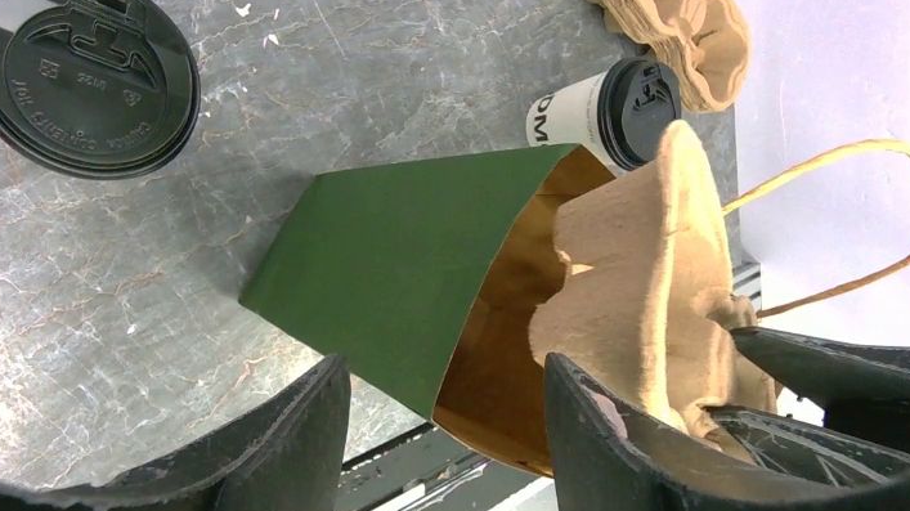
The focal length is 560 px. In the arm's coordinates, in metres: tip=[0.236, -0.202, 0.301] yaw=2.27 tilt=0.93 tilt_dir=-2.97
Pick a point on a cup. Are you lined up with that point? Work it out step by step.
Cup: at (612, 112)
Where the gripper would land if lowered vertically: (215, 282)
Gap right in the image ≈ 0.274 m
Gap up in the image ≈ 0.125 m
Image right, in the arm's axes = (cos(yaw), sin(yaw)) = (cos(2.27), sin(2.27)) = (-0.644, 0.765)
Image up, in the arm's axes = (-sin(yaw), cos(yaw)) = (-0.765, -0.644)
Move = gap right * image right + gap up * image up = 0.274 * (-0.644, 0.765) + 0.125 * (-0.765, -0.644) = (-0.272, 0.129) m
Target = tip + move = (0.236, -0.202) + (-0.272, 0.129) = (-0.036, -0.073) m
Distance to move = sqrt((-0.272)^2 + 0.129^2) = 0.301 m
Lined up (within 0.02 m)? 0.301 >= 0.02, so no
